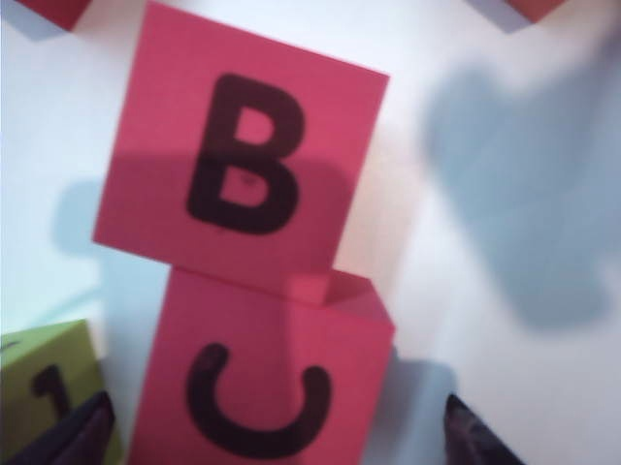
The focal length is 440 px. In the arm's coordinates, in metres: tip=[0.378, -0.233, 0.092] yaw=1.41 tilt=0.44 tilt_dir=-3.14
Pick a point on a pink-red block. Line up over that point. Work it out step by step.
Pink-red block: pixel (259, 378)
Spot straight below the gripper: (277, 404)
Offset right in the image ≈ -0.005 m
Offset up in the image ≈ 0.006 m
Image right, in the arm's axes = (cos(yaw), sin(yaw)) = (cos(1.41), sin(1.41)) = (0.160, 0.987)
Image up, in the arm's axes = (-sin(yaw), cos(yaw)) = (-0.987, 0.160)
Move = offset right × image right + offset up × image up = -0.005 × (0.160, 0.987) + 0.006 × (-0.987, 0.160) = (-0.007, -0.004) m
Goal = tip + move = (0.378, -0.233) + (-0.007, -0.004) = (0.371, -0.237) m
Distance to move = √((-0.007)² + (-0.004)²) = 0.008 m
Lined up to begin with (within 0.02 m)? 0.008 < 0.02, so yes
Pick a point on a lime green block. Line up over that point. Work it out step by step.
Lime green block: pixel (50, 373)
Spot straight below the gripper: (277, 404)
Offset right in the image ≈ -0.069 m
Offset up in the image ≈ -0.006 m, ignoring height (the point only appears above the landing spot because of the viewpoint)
Image right, in the arm's axes = (cos(yaw), sin(yaw)) = (cos(1.41), sin(1.41)) = (0.160, 0.987)
Image up, in the arm's axes = (-sin(yaw), cos(yaw)) = (-0.987, 0.160)
Move = offset right × image right + offset up × image up = -0.069 × (0.160, 0.987) + (-0.006) × (-0.987, 0.160) = (-0.005, -0.069) m
Goal = tip + move = (0.378, -0.233) + (-0.005, -0.069) = (0.373, -0.302) m
Distance to move = √((-0.005)² + (-0.069)²) = 0.069 m
Lined up to begin with (within 0.02 m)? 0.069 ≥ 0.02, so no
